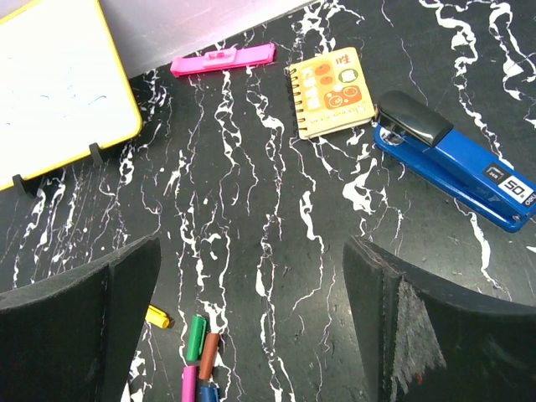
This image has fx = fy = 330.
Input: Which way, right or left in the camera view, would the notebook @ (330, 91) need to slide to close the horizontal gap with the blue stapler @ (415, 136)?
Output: Right.
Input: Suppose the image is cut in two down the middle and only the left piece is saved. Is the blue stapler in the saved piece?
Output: No.
